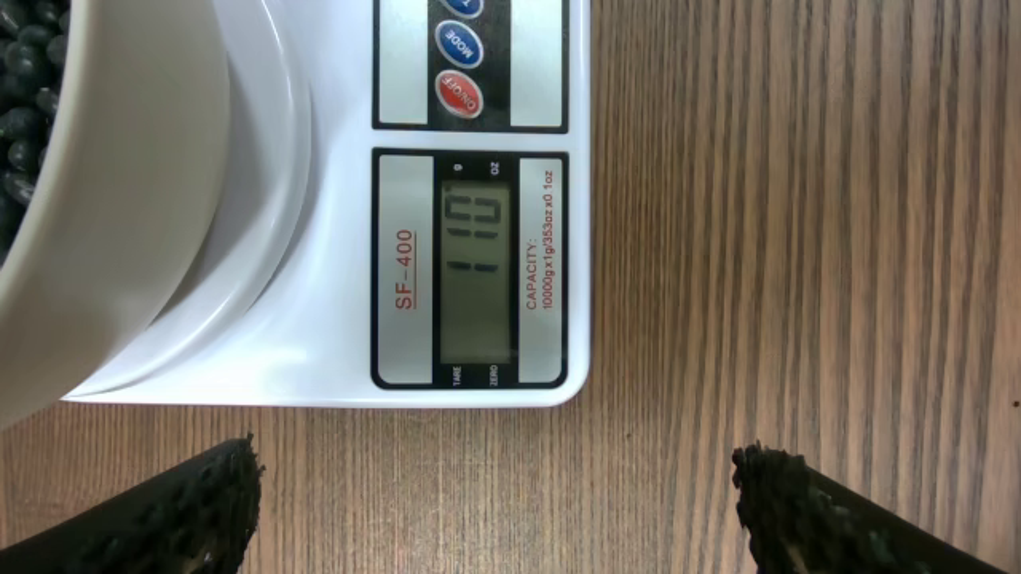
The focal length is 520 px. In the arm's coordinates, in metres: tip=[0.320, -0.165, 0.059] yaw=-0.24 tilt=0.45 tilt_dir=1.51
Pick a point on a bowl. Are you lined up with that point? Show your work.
Bowl: pixel (130, 185)
Going straight down, the gripper lands at: (525, 403)
Gap right in the image ≈ -0.057 m
Gap up in the image ≈ 0.050 m
Image right, in the arm's axes = (cos(yaw), sin(yaw)) = (cos(-0.24), sin(-0.24)) = (0.971, -0.238)
Image up, in the arm's axes = (-sin(yaw), cos(yaw)) = (0.238, 0.971)
Move = gap right · image right + gap up · image up = -0.057 · (0.971, -0.238) + 0.050 · (0.238, 0.971) = (-0.043, 0.062) m
New position = tip + move = (0.320, -0.165) + (-0.043, 0.062) = (0.277, -0.103) m
Length of the move = √((-0.043)² + 0.062²) = 0.075 m
Lined up (within 0.02 m)? 0.075 ≥ 0.02, so no
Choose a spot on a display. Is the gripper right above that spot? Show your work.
Display: pixel (473, 233)
Going straight down, the gripper lands at: (525, 403)
Gap right in the image ≈ -0.015 m
Gap up in the image ≈ 0.049 m
Image right, in the arm's axes = (cos(yaw), sin(yaw)) = (cos(-0.24), sin(-0.24)) = (0.971, -0.238)
Image up, in the arm's axes = (-sin(yaw), cos(yaw)) = (0.238, 0.971)
Move = gap right · image right + gap up · image up = -0.015 · (0.971, -0.238) + 0.049 · (0.238, 0.971) = (-0.003, 0.051) m
New position = tip + move = (0.320, -0.165) + (-0.003, 0.051) = (0.317, -0.114) m
Length of the move = √((-0.003)² + 0.051²) = 0.051 m
Lined up (within 0.02 m)? 0.051 ≥ 0.02, so no
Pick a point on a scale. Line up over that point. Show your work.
Scale: pixel (385, 289)
Going straight down, the gripper lands at: (525, 403)
Gap right in the image ≈ -0.039 m
Gap up in the image ≈ 0.033 m
Image right, in the arm's axes = (cos(yaw), sin(yaw)) = (cos(-0.24), sin(-0.24)) = (0.971, -0.238)
Image up, in the arm's axes = (-sin(yaw), cos(yaw)) = (0.238, 0.971)
Move = gap right · image right + gap up · image up = -0.039 · (0.971, -0.238) + 0.033 · (0.238, 0.971) = (-0.030, 0.041) m
New position = tip + move = (0.320, -0.165) + (-0.030, 0.041) = (0.290, -0.124) m
Length of the move = √((-0.030)² + 0.041²) = 0.051 m
Lined up to begin with (within 0.02 m)? 0.051 ≥ 0.02, so no
